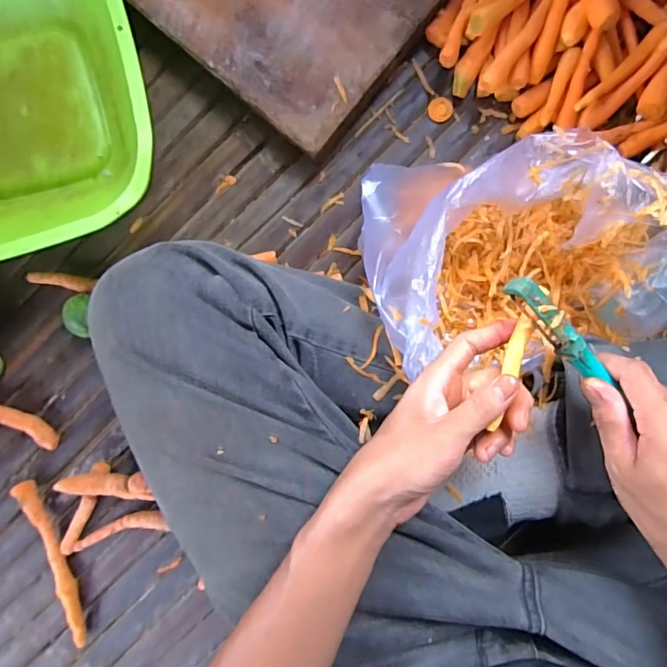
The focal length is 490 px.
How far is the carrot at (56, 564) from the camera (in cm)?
49.1
